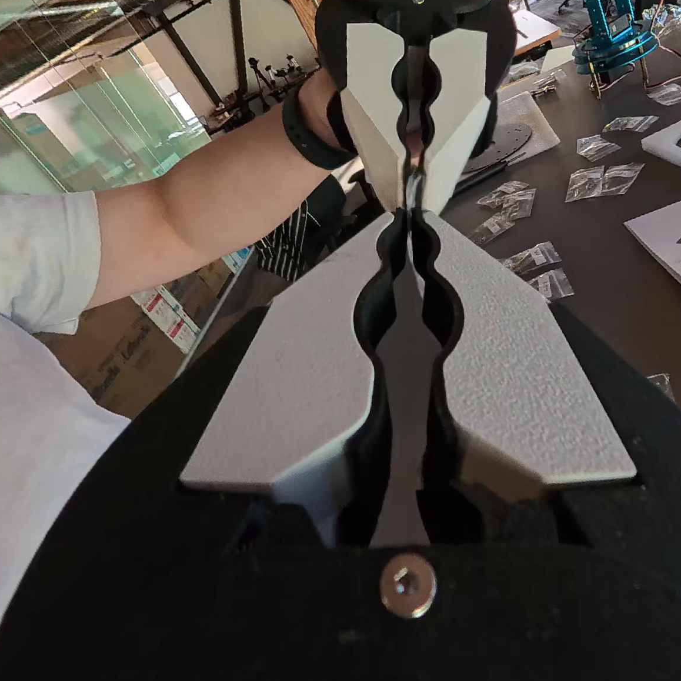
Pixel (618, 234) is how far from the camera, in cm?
It's roughly 40.7 centimeters from the lens.
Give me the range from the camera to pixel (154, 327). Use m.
It's about 3.214 meters away.
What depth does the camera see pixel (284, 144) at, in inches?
It's about 13.5 inches away.
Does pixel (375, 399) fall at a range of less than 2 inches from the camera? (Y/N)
N
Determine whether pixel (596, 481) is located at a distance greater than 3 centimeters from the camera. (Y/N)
Y
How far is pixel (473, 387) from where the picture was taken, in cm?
The depth is 7.8 centimeters.
